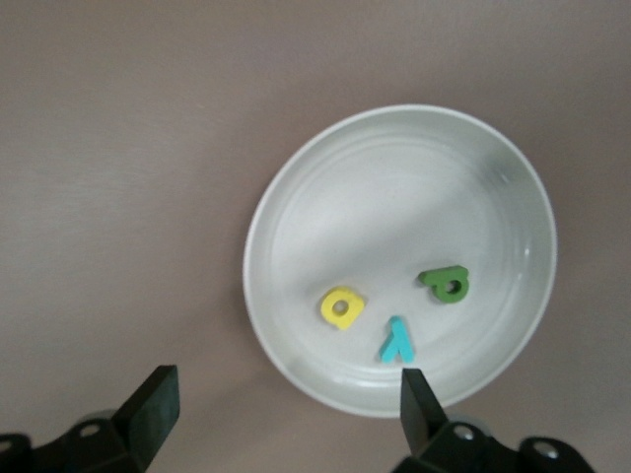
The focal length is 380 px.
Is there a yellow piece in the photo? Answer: Yes, a yellow piece is present.
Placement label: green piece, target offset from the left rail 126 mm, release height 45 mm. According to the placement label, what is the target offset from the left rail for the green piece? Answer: The target offset from the left rail is 126 mm.
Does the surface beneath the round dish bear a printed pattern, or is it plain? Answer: The surface is plain, with no printed pattern.
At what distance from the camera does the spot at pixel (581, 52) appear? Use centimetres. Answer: 24.2
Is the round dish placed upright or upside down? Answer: Upright
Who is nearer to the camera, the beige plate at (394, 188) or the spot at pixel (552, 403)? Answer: beige plate at (394, 188)
